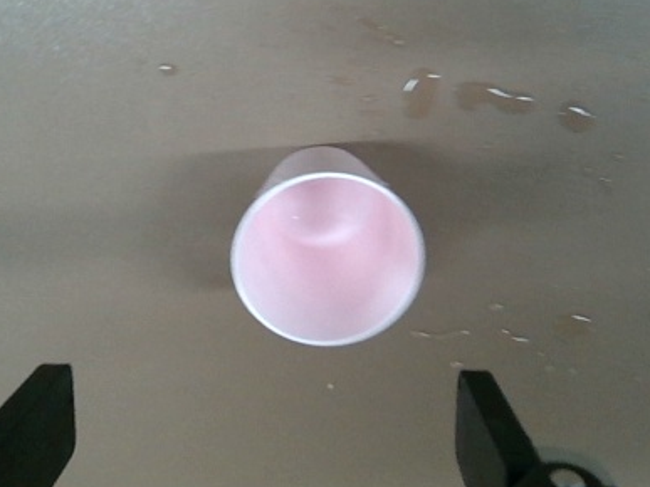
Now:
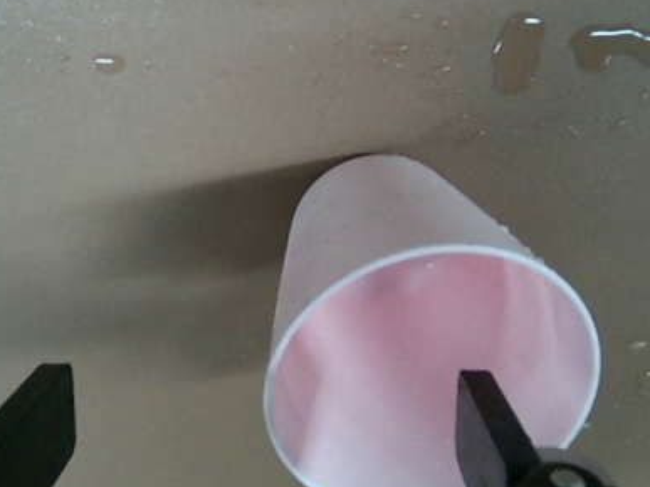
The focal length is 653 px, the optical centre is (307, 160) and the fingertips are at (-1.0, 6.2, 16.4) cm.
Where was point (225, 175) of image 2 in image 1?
[227, 149]
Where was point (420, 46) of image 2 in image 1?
[360, 81]
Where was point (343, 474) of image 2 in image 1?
[268, 308]
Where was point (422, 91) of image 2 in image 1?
[359, 110]
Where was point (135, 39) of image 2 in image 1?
[186, 57]
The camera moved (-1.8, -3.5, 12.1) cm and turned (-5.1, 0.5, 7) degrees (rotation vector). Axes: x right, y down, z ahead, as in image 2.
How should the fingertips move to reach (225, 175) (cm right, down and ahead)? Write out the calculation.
Same point in image 1: (227, 149)
Lens distortion: small
Corrected for the turn = (227, 149) rotated by (5.1, -0.5, -7) degrees = (217, 101)
Parallax in y = 101 - 175 = -74 px
Pixels from centre = 101 - 160 = -59 px
Depth = (focal length * move down - pixels from centre * move ahead) / parallax = (653 * (-3.5) - (-59) * 12.1) / (-74) = (-2285.5 - (-713.9)) / (-74) = -1571.6 / (-74) = 21.2 cm
Right of the camera = (x - centre x) * depth / focal length = (225 - 307) * 21.2 / 653 = -2.7 cm
Down from the camera = (y - centre y) * depth / focal length = (175 - 160) * 21.2 / 653 = 0.5 cm
From the fingertips = (right, down, depth) - fingertips = (-2.7, 0.5, 21.2) - (-1.0, 6.2, 16.4) = (-1.7, -5.7, 4.8) cm
Would closing now pinch that exact spot? no
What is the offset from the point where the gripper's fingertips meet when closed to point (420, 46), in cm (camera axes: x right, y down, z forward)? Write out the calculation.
Same point in image 1: (360, 81)
Lens distortion: small
Corrected for the turn = (360, 81) rotated by (5.1, -0.5, -7) degrees = (341, 16)
Parallax in x = 341 - 420 = -79 px
Pixels from centre = 341 - 307 = 34 px
Depth = (focal length * move right - pixels from centre * move ahead) / parallax = (653 * (-1.8) - 34 * 12.1) / (-79) = (-1175.4 - 411.4) / (-79) = -1586.8 / (-79) = 20.1 cm
Right of the camera = (x - centre x) * depth / focal length = (420 - 307) * 20.1 / 653 = 3.5 cm
Down from the camera = (y - centre y) * depth / focal length = (46 - 160) * 20.1 / 653 = -3.5 cm
From the fingertips = (right, down, depth) - fingertips = (3.5, -3.5, 20.1) - (-1.0, 6.2, 16.4) = (4.5, -9.7, 3.7) cm
Would closing now pinch that exact spot? no
